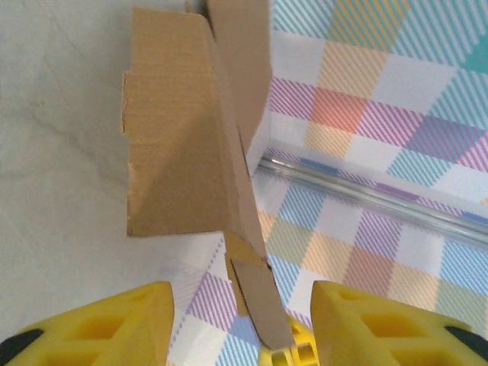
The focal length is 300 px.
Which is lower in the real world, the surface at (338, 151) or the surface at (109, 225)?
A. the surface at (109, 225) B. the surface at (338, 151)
A.

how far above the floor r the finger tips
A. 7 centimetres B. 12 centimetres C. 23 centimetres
B.

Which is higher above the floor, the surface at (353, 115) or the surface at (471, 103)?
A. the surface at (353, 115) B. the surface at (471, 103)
B.

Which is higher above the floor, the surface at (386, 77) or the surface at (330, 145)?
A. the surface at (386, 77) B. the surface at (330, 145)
A.

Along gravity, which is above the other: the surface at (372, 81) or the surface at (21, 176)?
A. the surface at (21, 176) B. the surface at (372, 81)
B.

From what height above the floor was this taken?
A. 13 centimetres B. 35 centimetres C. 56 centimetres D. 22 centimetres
A.

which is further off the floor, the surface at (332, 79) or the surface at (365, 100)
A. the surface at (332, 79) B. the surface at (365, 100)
B.

